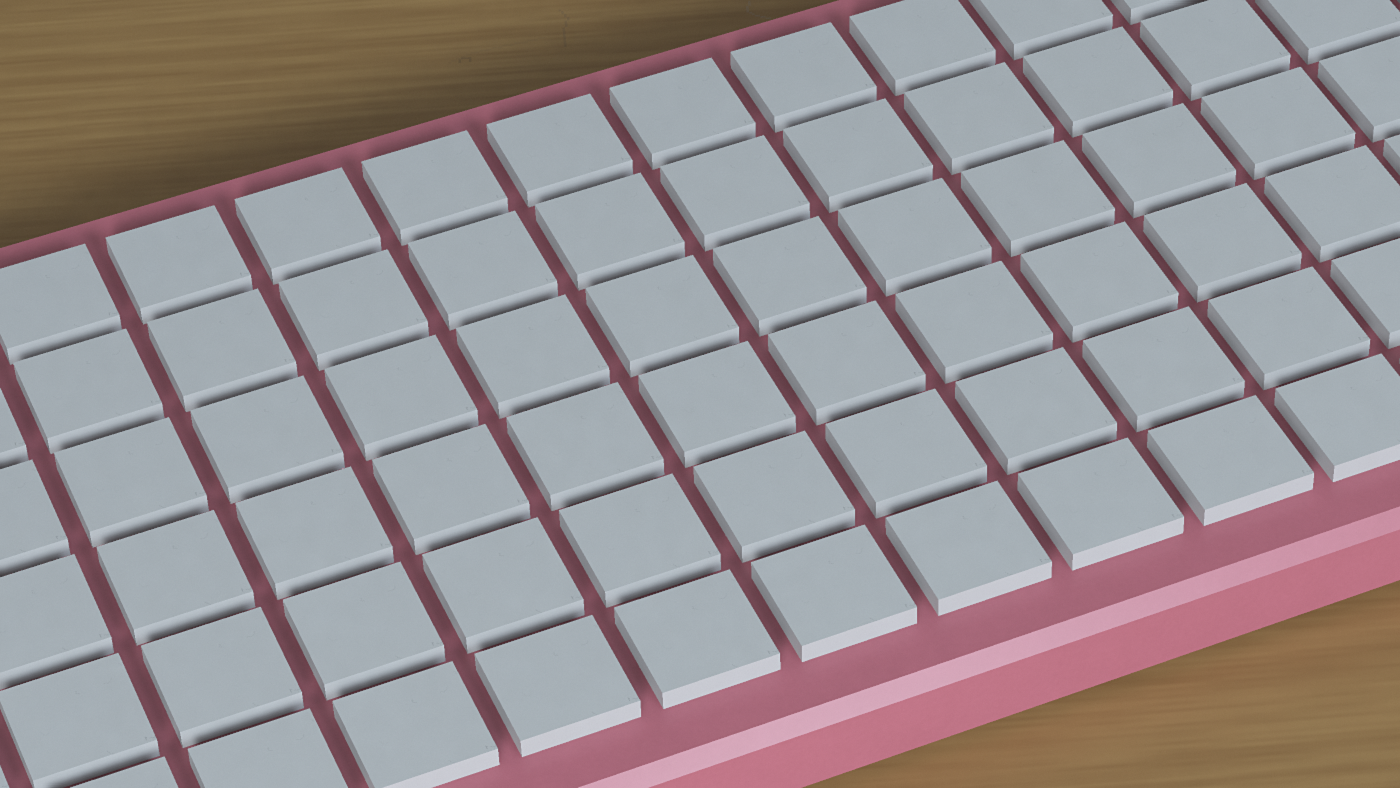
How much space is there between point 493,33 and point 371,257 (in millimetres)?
72

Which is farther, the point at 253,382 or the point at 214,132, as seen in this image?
the point at 214,132

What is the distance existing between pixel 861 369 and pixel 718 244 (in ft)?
0.112

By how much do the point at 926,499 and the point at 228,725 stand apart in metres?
0.096

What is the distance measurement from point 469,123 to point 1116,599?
0.129m

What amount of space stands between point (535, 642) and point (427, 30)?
145 mm

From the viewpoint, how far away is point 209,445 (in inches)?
22.37

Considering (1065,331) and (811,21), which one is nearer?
(1065,331)

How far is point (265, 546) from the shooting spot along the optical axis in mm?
554

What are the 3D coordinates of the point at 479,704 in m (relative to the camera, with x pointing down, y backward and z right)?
(0.039, -0.538, -0.028)

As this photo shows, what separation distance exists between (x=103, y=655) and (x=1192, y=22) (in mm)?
189

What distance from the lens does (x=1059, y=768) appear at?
1.790 feet

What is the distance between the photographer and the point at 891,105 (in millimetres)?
618

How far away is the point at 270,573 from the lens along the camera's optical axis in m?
0.551

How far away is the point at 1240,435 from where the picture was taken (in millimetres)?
563

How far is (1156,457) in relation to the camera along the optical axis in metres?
0.564

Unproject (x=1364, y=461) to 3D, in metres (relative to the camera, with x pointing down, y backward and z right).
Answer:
(0.009, -0.561, 0.087)

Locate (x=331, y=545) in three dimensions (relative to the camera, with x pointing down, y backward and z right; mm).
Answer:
(20, -554, -48)

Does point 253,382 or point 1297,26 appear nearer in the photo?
point 253,382

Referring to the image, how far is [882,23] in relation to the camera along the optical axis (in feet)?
2.056

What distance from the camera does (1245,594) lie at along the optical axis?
21.77 inches
